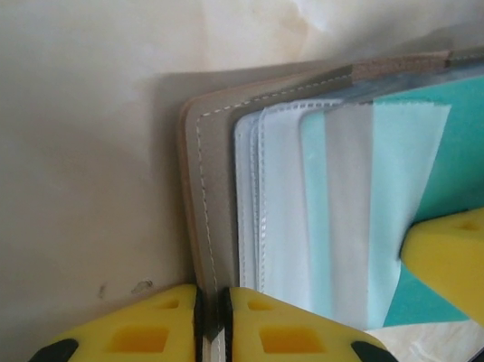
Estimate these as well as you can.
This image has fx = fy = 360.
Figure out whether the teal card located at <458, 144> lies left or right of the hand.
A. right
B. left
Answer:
A
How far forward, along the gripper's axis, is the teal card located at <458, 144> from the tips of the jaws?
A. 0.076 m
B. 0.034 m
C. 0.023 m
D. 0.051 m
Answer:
C
